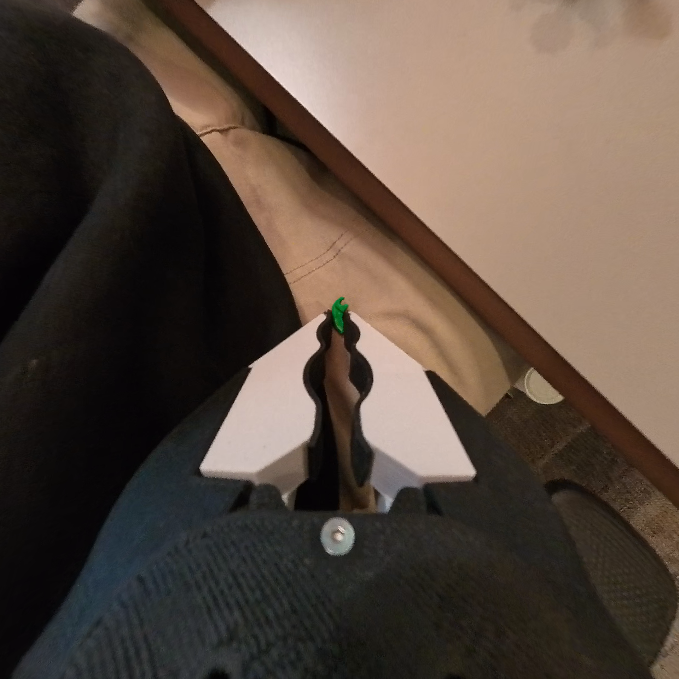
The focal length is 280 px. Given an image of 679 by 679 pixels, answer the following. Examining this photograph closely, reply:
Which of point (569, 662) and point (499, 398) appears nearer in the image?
point (569, 662)

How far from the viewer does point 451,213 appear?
0.362ft

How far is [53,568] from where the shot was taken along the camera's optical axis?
72 millimetres

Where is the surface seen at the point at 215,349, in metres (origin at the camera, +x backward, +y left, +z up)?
(-0.118, 0.051, -0.004)

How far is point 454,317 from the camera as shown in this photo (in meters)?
0.142

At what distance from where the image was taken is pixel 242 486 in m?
0.062

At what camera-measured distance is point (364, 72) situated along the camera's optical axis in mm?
114

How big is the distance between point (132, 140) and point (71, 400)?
0.082 metres

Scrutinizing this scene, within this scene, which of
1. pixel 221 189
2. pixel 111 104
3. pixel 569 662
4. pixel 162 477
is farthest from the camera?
pixel 221 189

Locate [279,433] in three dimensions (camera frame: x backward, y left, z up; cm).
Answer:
(-7.3, 1.5, -2.4)

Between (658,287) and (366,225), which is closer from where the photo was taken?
(658,287)

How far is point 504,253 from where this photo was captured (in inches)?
4.26

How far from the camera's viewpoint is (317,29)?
0.381 ft

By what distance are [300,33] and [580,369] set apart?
172mm

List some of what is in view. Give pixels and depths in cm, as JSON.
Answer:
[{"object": "black sleeve", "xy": [92, 220], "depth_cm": 8.1}]

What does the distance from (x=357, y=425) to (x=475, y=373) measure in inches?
3.94

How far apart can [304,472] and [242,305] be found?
0.081 metres

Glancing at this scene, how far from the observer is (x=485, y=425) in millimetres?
75
